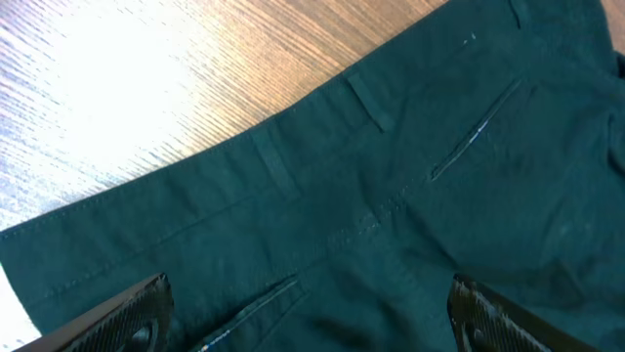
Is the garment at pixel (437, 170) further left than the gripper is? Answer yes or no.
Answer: No
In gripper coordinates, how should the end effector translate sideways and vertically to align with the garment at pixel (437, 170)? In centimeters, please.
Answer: Shift 10cm to the right and 3cm down.
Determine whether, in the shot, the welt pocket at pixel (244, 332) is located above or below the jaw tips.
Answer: In the shot, the welt pocket at pixel (244, 332) is below the jaw tips.
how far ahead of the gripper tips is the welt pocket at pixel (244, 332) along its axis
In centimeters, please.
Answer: Roughly 6cm.
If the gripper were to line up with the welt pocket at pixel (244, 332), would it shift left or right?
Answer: My answer: left.
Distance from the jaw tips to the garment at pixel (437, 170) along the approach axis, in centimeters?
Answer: Close to 15cm.
